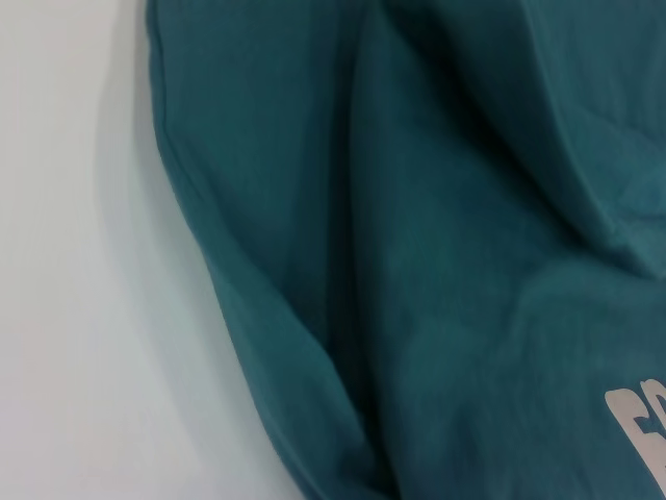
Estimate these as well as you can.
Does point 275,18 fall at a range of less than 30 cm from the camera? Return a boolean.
True
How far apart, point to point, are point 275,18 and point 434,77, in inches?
2.7 in
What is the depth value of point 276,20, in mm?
225 mm
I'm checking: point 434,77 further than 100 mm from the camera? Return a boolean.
True
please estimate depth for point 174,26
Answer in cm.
21.1 cm
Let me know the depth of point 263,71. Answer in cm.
22.5 cm
